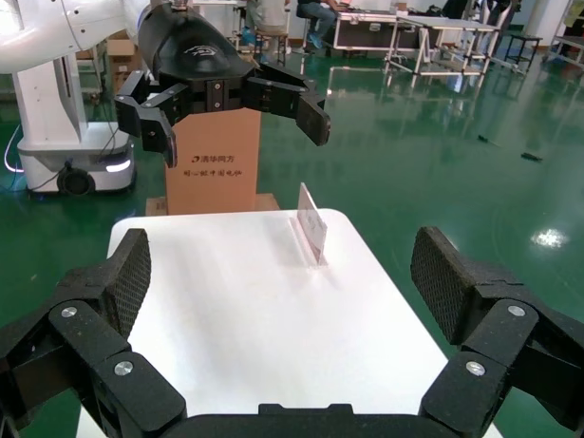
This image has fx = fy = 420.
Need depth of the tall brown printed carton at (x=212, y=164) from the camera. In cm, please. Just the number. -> 184.8
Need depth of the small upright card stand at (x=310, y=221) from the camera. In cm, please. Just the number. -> 92.0
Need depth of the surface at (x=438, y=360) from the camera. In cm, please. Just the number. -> 68.0
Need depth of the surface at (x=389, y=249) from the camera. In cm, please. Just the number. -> 232.8
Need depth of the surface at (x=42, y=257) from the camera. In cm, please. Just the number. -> 191.5
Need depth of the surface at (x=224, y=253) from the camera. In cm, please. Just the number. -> 87.9
